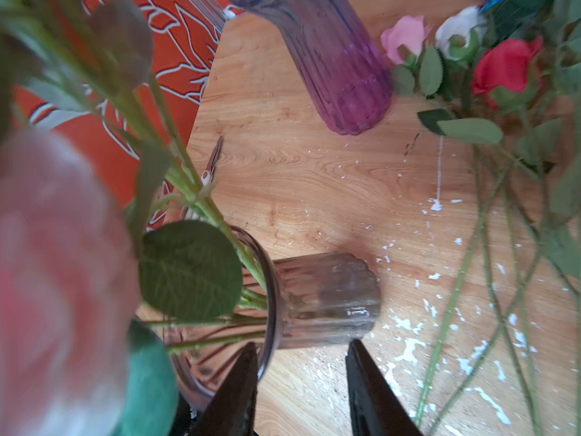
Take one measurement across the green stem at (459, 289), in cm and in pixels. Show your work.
Physical size ~ 25.6 cm
Edges: (416, 413), (502, 170)
Size in pixels = sqrt((502 - 416)**2 + (413 - 170)**2) = 258 px
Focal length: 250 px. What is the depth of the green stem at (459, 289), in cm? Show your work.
Depth = focal length * physical size / size in pixels = 250 * 25.6 / 258 = 24.8 cm
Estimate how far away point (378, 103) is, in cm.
32.0
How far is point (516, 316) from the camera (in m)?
0.235
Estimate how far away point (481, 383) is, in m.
0.237
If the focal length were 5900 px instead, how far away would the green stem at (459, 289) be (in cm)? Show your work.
Depth = focal length * physical size / size in pixels = 5900 * 25.6 / 258 = 585.4 cm
